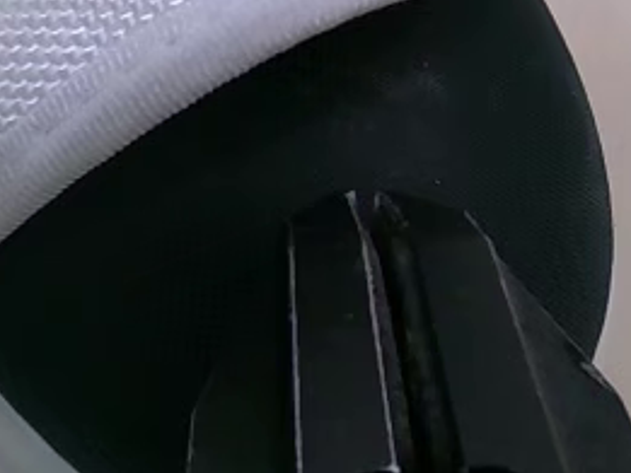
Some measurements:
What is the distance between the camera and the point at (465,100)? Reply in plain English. In camera coordinates, the point at (465,100) has a depth of 108 millimetres.
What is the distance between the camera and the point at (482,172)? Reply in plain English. In camera coordinates, the point at (482,172) has a depth of 104 millimetres.
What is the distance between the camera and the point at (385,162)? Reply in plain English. In camera coordinates, the point at (385,162) has a depth of 97 millimetres.
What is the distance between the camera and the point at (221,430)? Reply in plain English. In camera coordinates, the point at (221,430) has a depth of 67 millimetres.
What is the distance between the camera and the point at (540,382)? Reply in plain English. In camera coordinates, the point at (540,382) has a depth of 65 millimetres.
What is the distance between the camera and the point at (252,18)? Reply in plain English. In camera coordinates, the point at (252,18) has a depth of 78 millimetres.
